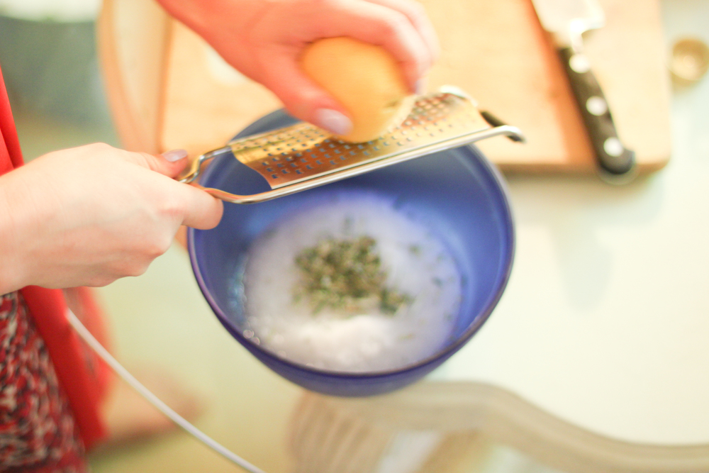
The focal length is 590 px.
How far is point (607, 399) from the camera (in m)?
0.385
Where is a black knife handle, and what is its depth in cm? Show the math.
Position in the image: (595, 114)
Edge pixels: (567, 47), (622, 174)
Size in the image = √((622 - 567)² + (174 - 47)²) = 138 px
True size ≈ 10.8 cm
Distance from the camera = focal length · true size / size in the image = 590 · 10.8 / 138 = 46.2 cm
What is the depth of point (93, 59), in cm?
49.2
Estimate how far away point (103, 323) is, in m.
0.401
